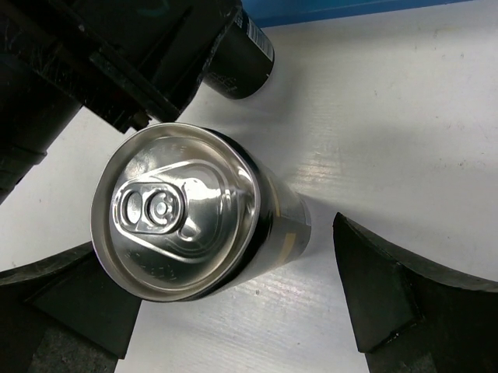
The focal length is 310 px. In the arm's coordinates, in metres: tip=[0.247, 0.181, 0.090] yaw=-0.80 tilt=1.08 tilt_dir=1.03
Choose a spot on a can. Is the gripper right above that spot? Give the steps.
Can: at (192, 219)
Where the gripper would land: (244, 222)
Gap right in the picture ~ 0.015 m (as if seen from straight overhead; perspective puts the point's pixel left of the landing spot)
Gap up in the picture ~ 0.000 m
Picture right, in the arm's axes = (cos(yaw), sin(yaw)) = (cos(-0.80), sin(-0.80)) = (0.697, -0.717)
Picture up, in the arm's axes = (-sin(yaw), cos(yaw)) = (0.717, 0.697)
Move = gap right * picture right + gap up * picture up = 0.015 * (0.697, -0.717) + 0.000 * (0.717, 0.697) = (0.010, -0.011) m
Target = tip + move = (0.247, 0.181) + (0.010, -0.011) = (0.257, 0.170) m
Length of the move = sqrt(0.010**2 + (-0.011)**2) = 0.015 m
Lined up (within 0.02 m)? 0.015 < 0.02, so yes
